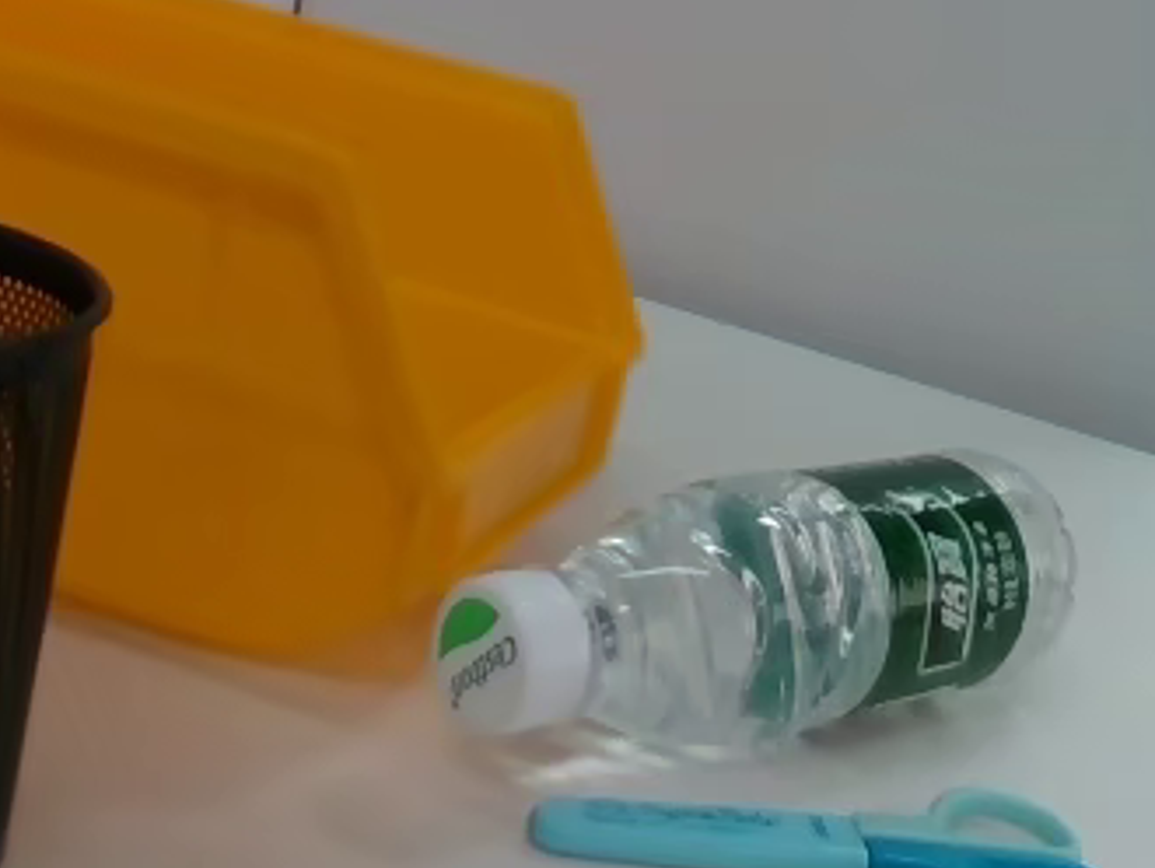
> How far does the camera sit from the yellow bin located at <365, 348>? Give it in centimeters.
43.5 centimeters
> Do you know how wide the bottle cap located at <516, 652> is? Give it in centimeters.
3.3 centimeters
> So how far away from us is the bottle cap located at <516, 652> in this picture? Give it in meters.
0.421 meters
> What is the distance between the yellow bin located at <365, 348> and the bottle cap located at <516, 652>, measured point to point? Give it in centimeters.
6.9 centimeters
